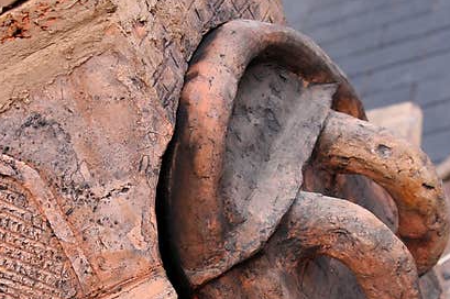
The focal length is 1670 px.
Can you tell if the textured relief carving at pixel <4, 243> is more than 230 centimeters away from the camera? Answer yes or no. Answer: No
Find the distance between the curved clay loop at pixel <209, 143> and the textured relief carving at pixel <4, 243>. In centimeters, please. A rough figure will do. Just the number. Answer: 13
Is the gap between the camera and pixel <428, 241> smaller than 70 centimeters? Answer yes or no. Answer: No
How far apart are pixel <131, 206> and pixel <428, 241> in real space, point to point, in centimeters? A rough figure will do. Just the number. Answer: 24
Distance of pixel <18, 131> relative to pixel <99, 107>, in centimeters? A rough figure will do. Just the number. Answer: 5
